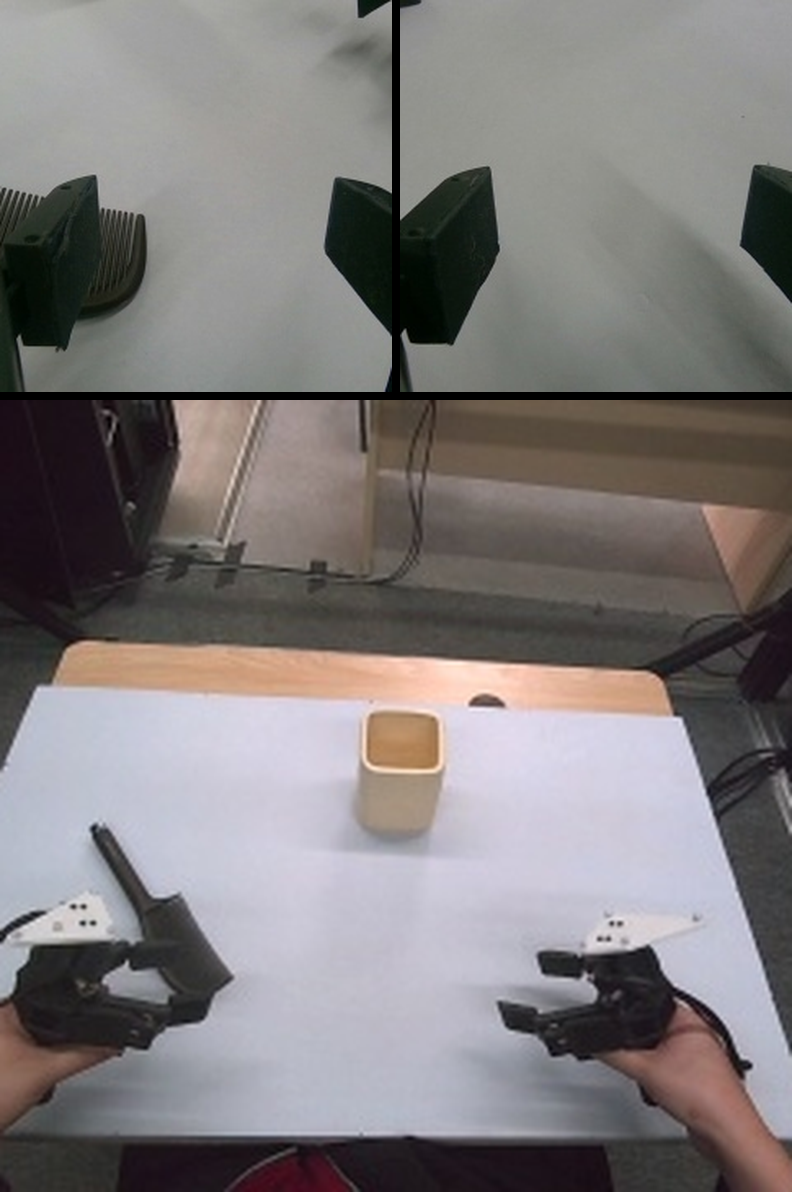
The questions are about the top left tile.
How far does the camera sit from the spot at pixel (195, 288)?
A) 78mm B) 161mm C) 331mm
B
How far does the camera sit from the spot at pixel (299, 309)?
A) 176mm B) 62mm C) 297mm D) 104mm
A
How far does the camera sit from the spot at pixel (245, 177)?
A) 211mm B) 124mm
A
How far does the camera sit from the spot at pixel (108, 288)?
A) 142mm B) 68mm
A
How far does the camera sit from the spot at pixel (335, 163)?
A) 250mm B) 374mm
A
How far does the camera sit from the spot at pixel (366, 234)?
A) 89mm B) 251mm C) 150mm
A
